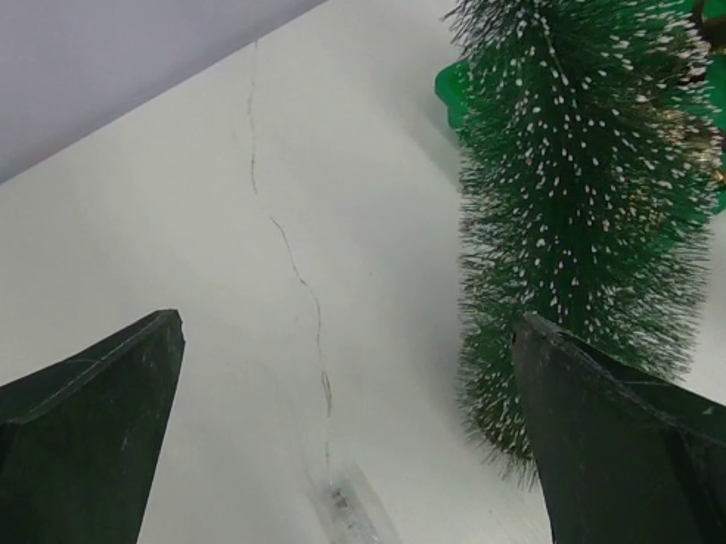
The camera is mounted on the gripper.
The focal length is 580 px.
<question>The spot at pixel x=81, y=506 is less than 0.04 meters from camera, true?</question>
<answer>no</answer>
<question>How much distance separates the camera from the spot at pixel x=582, y=190 (meters)?</question>
<answer>0.195</answer>
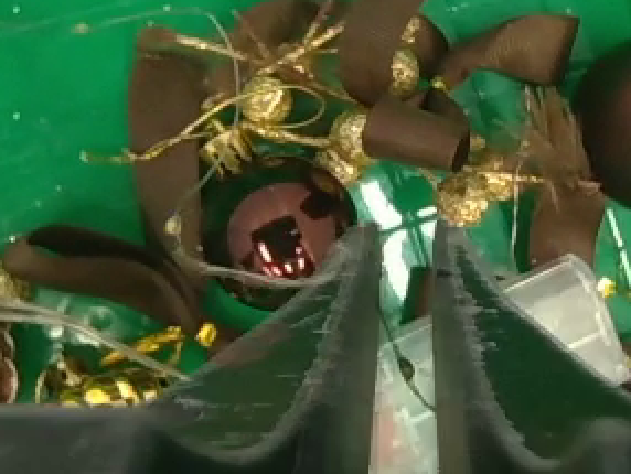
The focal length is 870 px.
<question>The spot at pixel x=504, y=470 is less than 0.07 meters from camera, true?</question>
<answer>yes</answer>
<question>How much distance separates the camera from the brown ribbon at pixel x=404, y=47 (meters)?</question>
<answer>0.198</answer>
